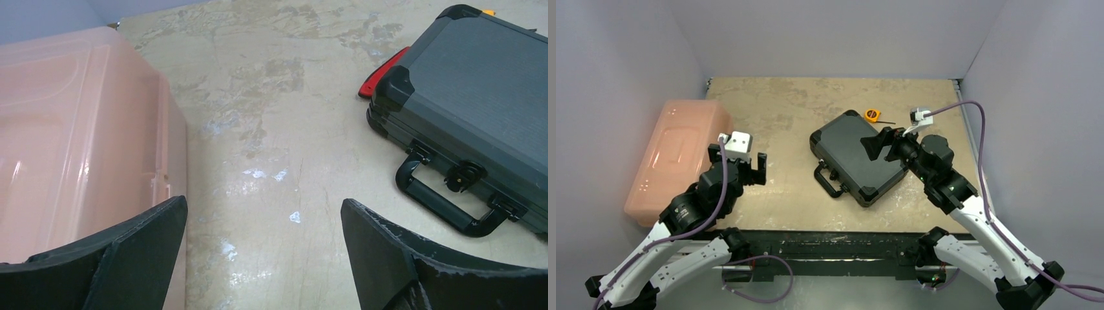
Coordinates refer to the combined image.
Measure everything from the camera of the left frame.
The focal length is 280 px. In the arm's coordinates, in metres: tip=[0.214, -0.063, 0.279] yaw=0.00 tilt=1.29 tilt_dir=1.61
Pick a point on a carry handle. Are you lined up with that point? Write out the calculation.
Carry handle: at (446, 207)
Where the gripper would land if lowered straight down: (296, 256)
Error right in the picture ≈ 0.207 m
Error up in the picture ≈ 0.059 m
Picture right, in the arm's axes = (cos(yaw), sin(yaw)) = (cos(0.00), sin(0.00)) = (1.000, 0.000)
Picture up, in the arm's axes = (-sin(yaw), cos(yaw)) = (0.000, 1.000)
Move = error right × picture right + error up × picture up = 0.207 × (1.000, 0.000) + 0.059 × (0.000, 1.000) = (0.207, 0.059) m
Goal = tip + move = (0.214, -0.063) + (0.207, 0.059) = (0.421, -0.004) m
Distance to move = √(0.207² + 0.059²) = 0.215 m
Lined up (within 0.02 m)? 0.215 ≥ 0.02, so no
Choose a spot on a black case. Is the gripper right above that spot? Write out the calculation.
Black case: at (478, 84)
Where the gripper would land if lowered straight down: (296, 256)
Error right in the picture ≈ 0.245 m
Error up in the picture ≈ 0.195 m
Picture right, in the arm's axes = (cos(yaw), sin(yaw)) = (cos(0.00), sin(0.00)) = (1.000, 0.000)
Picture up, in the arm's axes = (-sin(yaw), cos(yaw)) = (0.000, 1.000)
Move = error right × picture right + error up × picture up = 0.245 × (1.000, 0.000) + 0.195 × (0.000, 1.000) = (0.245, 0.195) m
Goal = tip + move = (0.214, -0.063) + (0.245, 0.195) = (0.459, 0.132) m
Distance to move = √(0.245² + 0.195²) = 0.313 m
Lined up (within 0.02 m)? 0.313 ≥ 0.02, so no
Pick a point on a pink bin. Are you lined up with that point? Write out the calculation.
Pink bin: at (71, 129)
Where the gripper would land if lowered straight down: (296, 256)
Error right in the picture ≈ -0.195 m
Error up in the picture ≈ 0.091 m
Picture right, in the arm's axes = (cos(yaw), sin(yaw)) = (cos(0.00), sin(0.00)) = (1.000, 0.000)
Picture up, in the arm's axes = (-sin(yaw), cos(yaw)) = (0.000, 1.000)
Move = error right × picture right + error up × picture up = -0.195 × (1.000, 0.000) + 0.091 × (0.000, 1.000) = (-0.195, 0.091) m
Goal = tip + move = (0.214, -0.063) + (-0.195, 0.091) = (0.019, 0.028) m
Distance to move = √((-0.195)² + 0.091²) = 0.215 m
Lined up (within 0.02 m)? 0.215 ≥ 0.02, so no
